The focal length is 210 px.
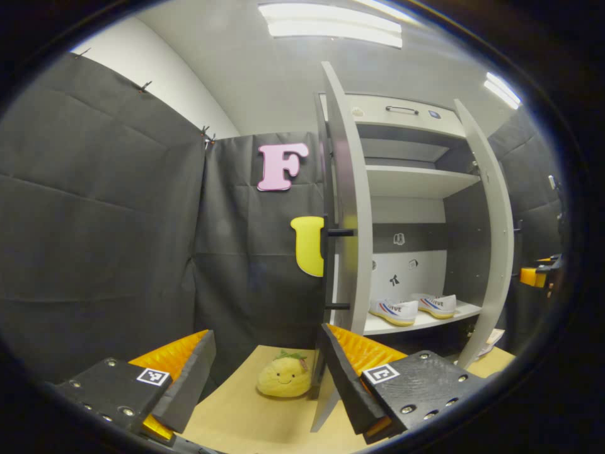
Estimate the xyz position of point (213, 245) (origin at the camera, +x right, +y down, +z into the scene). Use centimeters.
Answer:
(-50.4, 12.2, 106.8)

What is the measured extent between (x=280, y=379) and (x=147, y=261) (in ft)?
2.53

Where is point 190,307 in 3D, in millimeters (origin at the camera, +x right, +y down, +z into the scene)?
(-598, 509, 898)

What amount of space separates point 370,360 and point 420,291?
838mm

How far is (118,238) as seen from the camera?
1.796ft

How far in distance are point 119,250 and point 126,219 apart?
0.16 metres

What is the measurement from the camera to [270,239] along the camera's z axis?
1.10 m

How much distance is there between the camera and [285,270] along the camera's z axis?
1.04 m

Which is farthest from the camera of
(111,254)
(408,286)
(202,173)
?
(202,173)

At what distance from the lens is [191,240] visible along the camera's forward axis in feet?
3.43

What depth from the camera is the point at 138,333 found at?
522 millimetres

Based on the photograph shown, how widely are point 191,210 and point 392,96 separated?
1.23 metres

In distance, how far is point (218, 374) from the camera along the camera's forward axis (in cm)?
85.3

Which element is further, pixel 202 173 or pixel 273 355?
pixel 202 173

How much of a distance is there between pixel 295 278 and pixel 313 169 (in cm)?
76.3

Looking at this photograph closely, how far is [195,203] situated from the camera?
1.13 metres

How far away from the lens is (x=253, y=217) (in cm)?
114.1

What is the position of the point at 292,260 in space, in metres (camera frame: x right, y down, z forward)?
(-0.049, 0.199, 1.054)

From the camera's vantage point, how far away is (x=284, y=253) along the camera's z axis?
107.8 cm

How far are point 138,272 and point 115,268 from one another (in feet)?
0.41

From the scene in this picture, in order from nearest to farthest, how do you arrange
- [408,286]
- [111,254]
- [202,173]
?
[111,254] < [408,286] < [202,173]

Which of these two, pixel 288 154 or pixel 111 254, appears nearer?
pixel 111 254

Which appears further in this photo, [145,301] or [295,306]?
[295,306]
